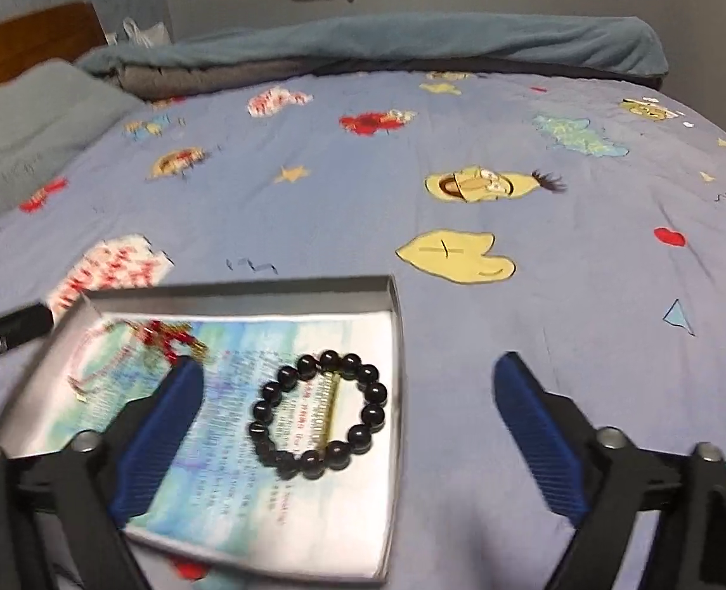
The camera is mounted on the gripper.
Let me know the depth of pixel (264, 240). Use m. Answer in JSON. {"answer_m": 0.384}
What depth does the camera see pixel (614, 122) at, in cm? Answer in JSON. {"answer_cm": 53.0}
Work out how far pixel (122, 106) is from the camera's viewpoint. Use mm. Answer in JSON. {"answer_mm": 887}
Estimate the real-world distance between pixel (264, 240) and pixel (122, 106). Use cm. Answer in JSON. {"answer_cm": 92.4}
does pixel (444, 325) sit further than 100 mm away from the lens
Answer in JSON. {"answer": true}
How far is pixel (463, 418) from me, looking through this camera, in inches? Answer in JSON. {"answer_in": 8.5}
